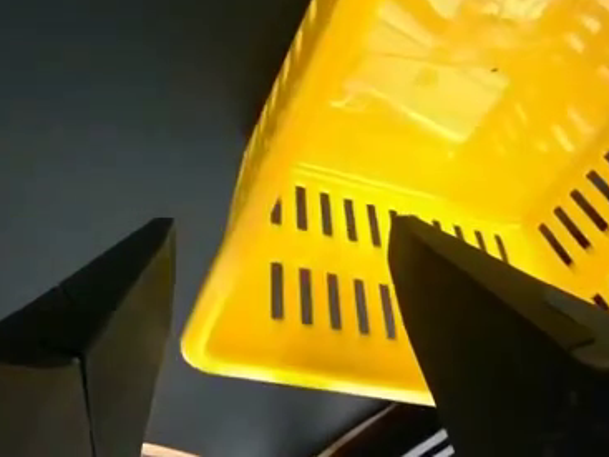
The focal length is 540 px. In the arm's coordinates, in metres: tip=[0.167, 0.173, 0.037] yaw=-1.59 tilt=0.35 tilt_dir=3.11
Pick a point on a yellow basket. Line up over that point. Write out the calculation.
Yellow basket: at (523, 98)
Going straight down, the gripper lands at: (288, 121)
Offset right in the image ≈ 0.061 m
Offset up in the image ≈ 0.007 m
Image right, in the arm's axes = (cos(yaw), sin(yaw)) = (cos(-1.59), sin(-1.59)) = (-0.019, -1.000)
Image up, in the arm's axes = (-sin(yaw), cos(yaw)) = (1.000, -0.019)
Move = offset right · image right + offset up · image up = 0.061 · (-0.019, -1.000) + 0.007 · (1.000, -0.019) = (0.006, -0.061) m
Goal = tip + move = (0.167, 0.173) + (0.006, -0.061) = (0.173, 0.112) m
Length of the move = √(0.006² + (-0.061)²) = 0.061 m
Lined up already (within 0.02 m)? 0.061 ≥ 0.02, so no
